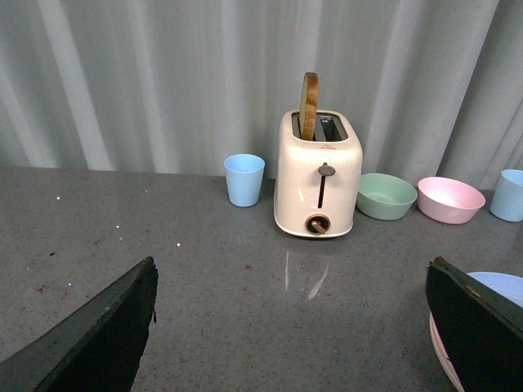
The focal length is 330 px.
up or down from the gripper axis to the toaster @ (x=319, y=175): down
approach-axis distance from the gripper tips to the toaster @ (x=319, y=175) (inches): 14
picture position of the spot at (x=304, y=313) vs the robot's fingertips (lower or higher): lower
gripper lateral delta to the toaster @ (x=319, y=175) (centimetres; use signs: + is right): 8
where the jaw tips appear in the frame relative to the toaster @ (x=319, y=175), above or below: below
